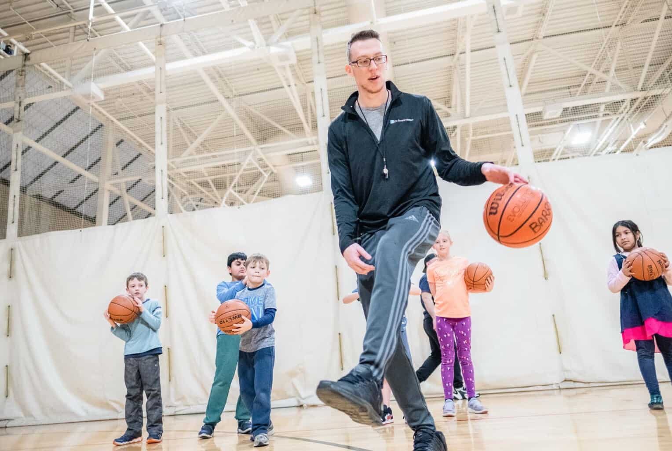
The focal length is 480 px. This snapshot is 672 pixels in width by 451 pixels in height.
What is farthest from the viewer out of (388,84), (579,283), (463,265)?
(579,283)

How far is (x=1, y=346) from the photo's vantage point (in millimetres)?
5793

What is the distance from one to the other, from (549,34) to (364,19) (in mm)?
2992

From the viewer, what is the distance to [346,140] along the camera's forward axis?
6.33 ft

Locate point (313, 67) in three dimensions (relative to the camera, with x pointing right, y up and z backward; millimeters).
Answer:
(-270, 1914, -5848)

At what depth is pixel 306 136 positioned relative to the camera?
587 centimetres

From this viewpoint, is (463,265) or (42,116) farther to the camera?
(42,116)

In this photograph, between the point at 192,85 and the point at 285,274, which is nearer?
the point at 285,274

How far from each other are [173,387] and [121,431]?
3.36 ft

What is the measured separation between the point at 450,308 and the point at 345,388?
8.92ft

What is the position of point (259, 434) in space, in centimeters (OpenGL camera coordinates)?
(-47, -127, -292)

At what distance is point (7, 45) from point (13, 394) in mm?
4846

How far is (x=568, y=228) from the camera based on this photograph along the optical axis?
4992 mm

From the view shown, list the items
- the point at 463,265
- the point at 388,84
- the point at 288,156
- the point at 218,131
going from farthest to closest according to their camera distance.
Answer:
the point at 218,131 > the point at 288,156 > the point at 463,265 > the point at 388,84

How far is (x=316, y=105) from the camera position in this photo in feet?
18.6

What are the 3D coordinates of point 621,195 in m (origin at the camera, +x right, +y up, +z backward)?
(2.95, 0.31, -4.98)

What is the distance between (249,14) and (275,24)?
22.6 inches

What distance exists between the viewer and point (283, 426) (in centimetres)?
376

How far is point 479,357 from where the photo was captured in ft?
15.9

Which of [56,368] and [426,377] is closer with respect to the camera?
[426,377]

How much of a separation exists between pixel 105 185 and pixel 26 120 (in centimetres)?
173

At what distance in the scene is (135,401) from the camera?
355 centimetres

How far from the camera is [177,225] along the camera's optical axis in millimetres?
5727
